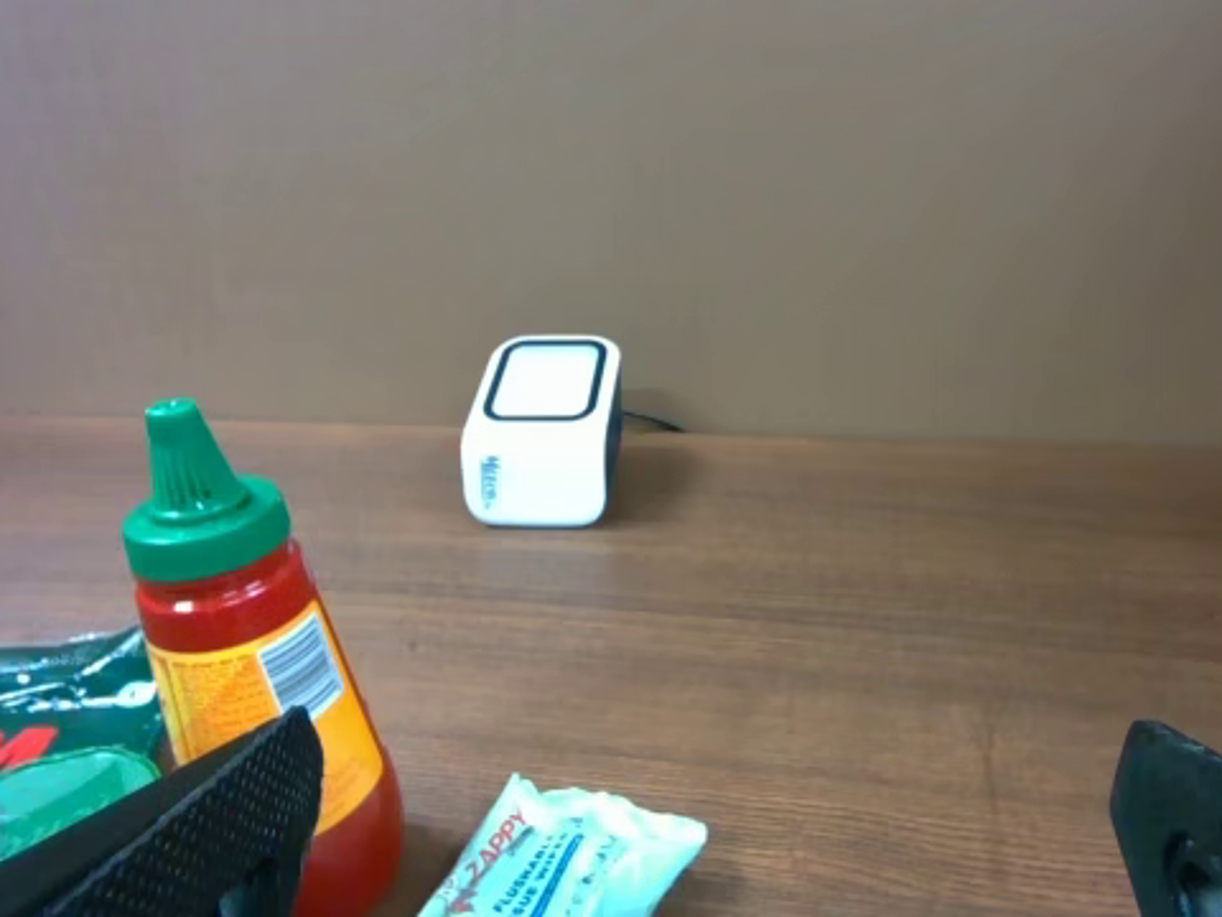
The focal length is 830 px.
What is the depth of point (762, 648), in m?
0.406
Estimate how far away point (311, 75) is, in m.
0.566
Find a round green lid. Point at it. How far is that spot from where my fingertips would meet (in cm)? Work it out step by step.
Where the fingertips would meet: pixel (716, 759), depth ≈ 9.5 cm
Round green lid: pixel (207, 526), depth ≈ 22.0 cm
Ahead = object depth − fingertip depth = 22.0 − 9.5 = 12.5 cm
Right of the fingertips ≈ -13.7 cm
Down from the fingertips ≈ -1.6 cm
Distance = √(ahead² + right² + down²) = √(12.5² + (-13.7)² + (-1.6)²) = 18.6 cm
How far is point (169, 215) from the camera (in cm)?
62.1
